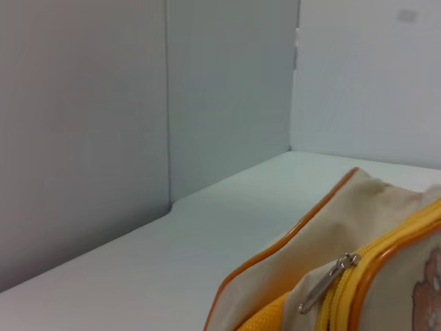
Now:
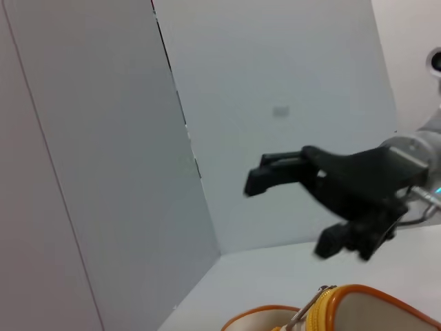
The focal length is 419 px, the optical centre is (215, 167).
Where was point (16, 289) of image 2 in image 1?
[105, 88]
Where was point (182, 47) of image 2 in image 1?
out of view
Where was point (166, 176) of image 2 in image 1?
[262, 50]
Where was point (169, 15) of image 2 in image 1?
out of view
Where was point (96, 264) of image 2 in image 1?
[177, 101]
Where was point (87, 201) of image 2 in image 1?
[185, 38]
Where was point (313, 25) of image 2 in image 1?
out of view
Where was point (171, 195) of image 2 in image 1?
[261, 71]
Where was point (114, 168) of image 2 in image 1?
[217, 18]
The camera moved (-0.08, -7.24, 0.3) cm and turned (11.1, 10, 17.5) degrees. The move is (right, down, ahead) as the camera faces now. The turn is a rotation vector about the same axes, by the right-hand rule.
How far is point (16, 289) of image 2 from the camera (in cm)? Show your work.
Same point in image 1: (105, 88)
Lens distortion: small
Without the rotation = (105, 88) rotated by (-11.1, -10, -17.5) degrees = (17, 217)
Shift in y = 217 − 289 = -72 px
Pixels from centre = 217 − 167 = 50 px
Depth = (focal length × move down − pixels from centre × move ahead) / shift = (419 × (-7.24) − 50 × 0.3) / (-72) = (-3033.56 − 15) / (-72) = -3048.56 / (-72) = 42.3 cm
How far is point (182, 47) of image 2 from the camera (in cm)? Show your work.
Same point in image 1: out of view, so can't triangulate
Depth ≈ 85.4 cm
